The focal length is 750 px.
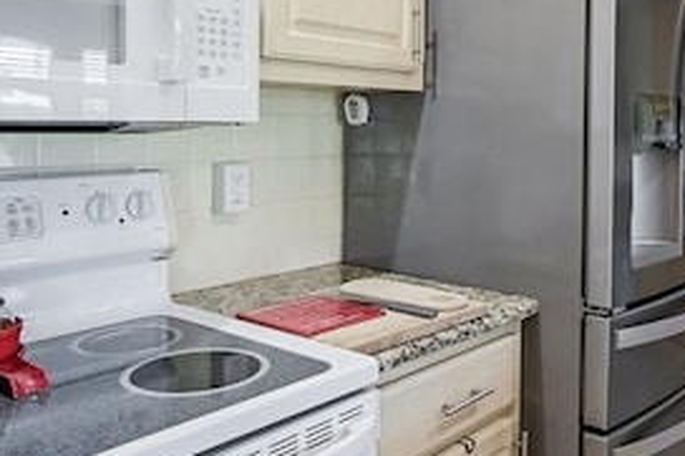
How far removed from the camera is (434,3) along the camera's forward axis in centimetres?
173

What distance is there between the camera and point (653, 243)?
164 cm

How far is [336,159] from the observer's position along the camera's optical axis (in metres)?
2.05

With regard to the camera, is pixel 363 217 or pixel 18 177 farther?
pixel 363 217

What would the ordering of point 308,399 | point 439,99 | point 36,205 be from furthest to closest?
point 439,99, point 36,205, point 308,399

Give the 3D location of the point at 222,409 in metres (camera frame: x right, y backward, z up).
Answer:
(-0.15, -1.06, -0.23)

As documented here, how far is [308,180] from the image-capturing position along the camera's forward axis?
1996 millimetres

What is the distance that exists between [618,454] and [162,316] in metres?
0.97

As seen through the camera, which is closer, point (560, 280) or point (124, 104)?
point (124, 104)

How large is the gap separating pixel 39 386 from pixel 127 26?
0.54 metres

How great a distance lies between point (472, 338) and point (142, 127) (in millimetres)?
744

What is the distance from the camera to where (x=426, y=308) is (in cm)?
156

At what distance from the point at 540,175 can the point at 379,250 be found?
54 cm

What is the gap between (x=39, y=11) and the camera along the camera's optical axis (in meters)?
1.12

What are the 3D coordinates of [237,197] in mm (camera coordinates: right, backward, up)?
(-236, -1817, 78)

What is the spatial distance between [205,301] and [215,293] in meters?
0.07

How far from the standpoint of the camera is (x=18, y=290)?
4.60 ft

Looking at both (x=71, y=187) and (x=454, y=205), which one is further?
(x=454, y=205)

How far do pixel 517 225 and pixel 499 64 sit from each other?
0.36 metres

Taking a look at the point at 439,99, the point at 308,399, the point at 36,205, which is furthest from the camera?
the point at 439,99

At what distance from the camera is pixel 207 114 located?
1.29m

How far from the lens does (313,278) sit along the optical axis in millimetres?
1907

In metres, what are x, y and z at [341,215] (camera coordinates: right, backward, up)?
(0.00, -2.07, 0.04)
